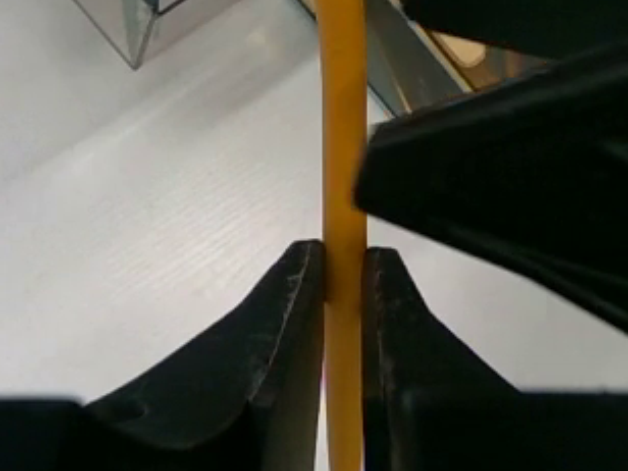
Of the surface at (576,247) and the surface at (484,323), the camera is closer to the surface at (576,247).
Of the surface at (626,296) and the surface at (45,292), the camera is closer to the surface at (626,296).
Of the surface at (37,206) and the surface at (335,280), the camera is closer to the surface at (335,280).
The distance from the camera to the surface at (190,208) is 46.2 centimetres.
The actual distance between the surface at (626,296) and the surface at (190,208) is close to 37.5 centimetres.
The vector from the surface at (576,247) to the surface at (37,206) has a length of 37.6 centimetres.
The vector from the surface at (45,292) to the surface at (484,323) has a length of 26.4 centimetres.
